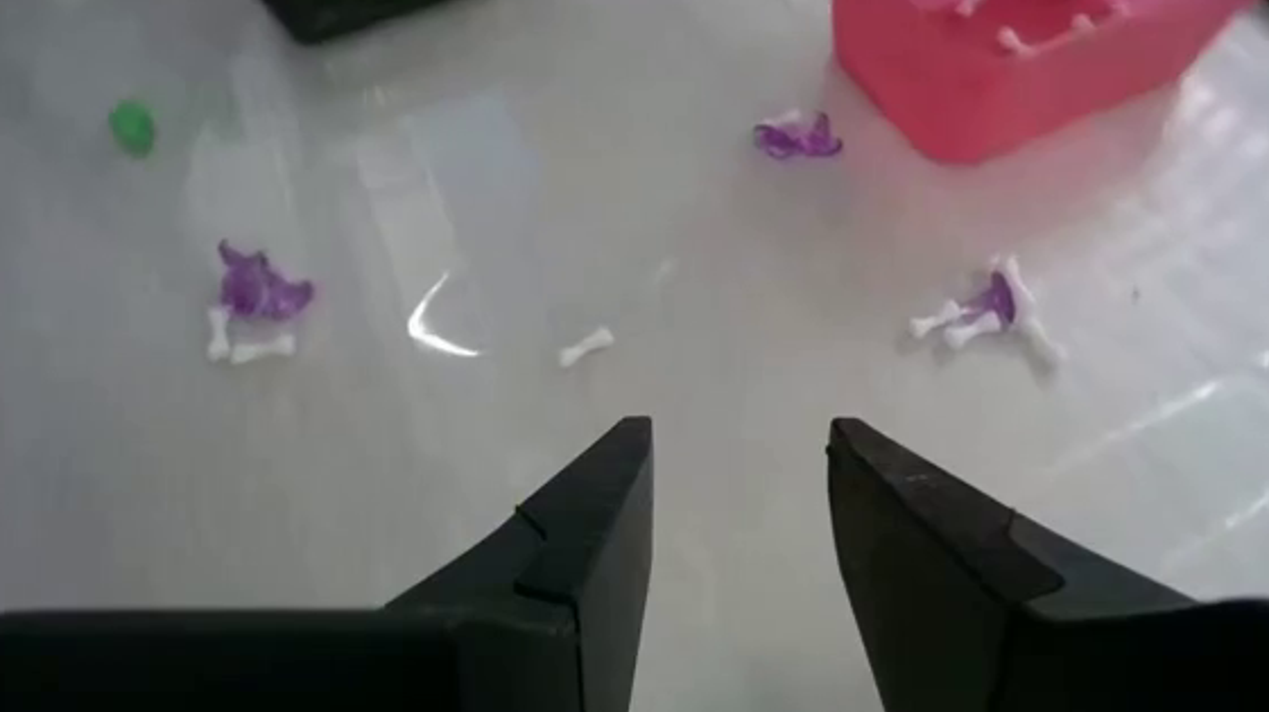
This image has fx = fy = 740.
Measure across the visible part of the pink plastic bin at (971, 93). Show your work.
Actual size ≈ 17.8 cm
Edge pixels: (835, 47), (1204, 47)
Size in pixels = 1204 − 835 = 369 px
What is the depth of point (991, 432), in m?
0.281
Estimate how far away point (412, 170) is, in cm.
36.7
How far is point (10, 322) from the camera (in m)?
0.325
